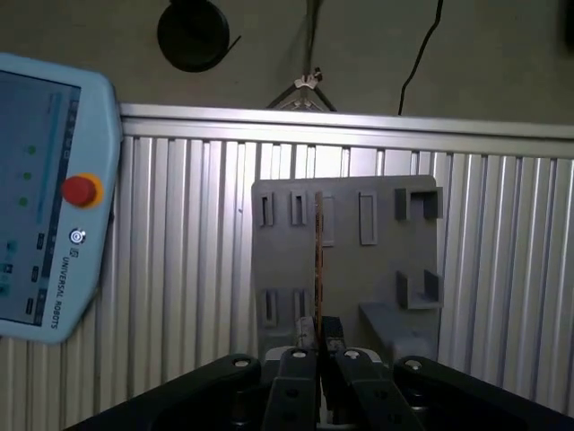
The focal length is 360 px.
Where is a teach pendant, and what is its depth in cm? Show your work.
Location: (45, 198)
Edge pixels: (60, 65), (60, 341)
Size in pixels = 341 − 65 = 276 px
Real size ≈ 28.8 cm
Distance = focal length × real size ÷ size in pixels = 360 × 28.8 ÷ 276 = 37.6 cm
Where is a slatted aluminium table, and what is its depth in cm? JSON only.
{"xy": [180, 270], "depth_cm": 40.4}
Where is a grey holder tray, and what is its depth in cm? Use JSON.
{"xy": [386, 260], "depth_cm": 39.7}
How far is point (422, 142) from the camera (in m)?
0.40
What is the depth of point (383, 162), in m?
0.40
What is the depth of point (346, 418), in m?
0.10
